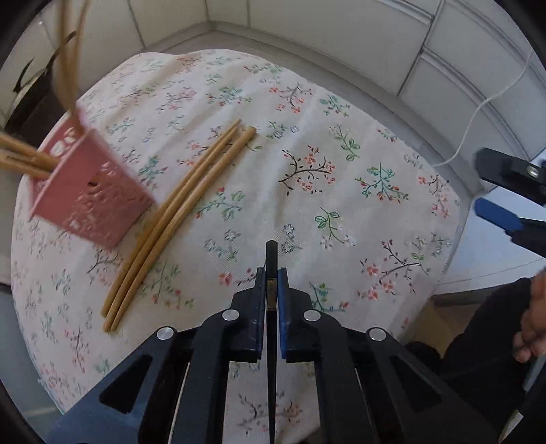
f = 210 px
Query: Distance of pixel [222, 127] from the lens? Answer in centimetres.
Result: 19.6
Query: Distance of pixel [304, 259] from the lens? Answer in centimetres.
Result: 15.6
Query: Distance of pixel [314, 47] from the lens? Answer in centimetres.
Result: 57.1
Query: Distance of pixel [376, 334] from the lens? Answer in centimetres.
Result: 6.2
Query: Distance of pixel [300, 187] from the lens? Answer in centimetres.
Result: 17.7
Query: Distance of pixel [242, 79] from the lens? Answer in centimetres.
Result: 22.7
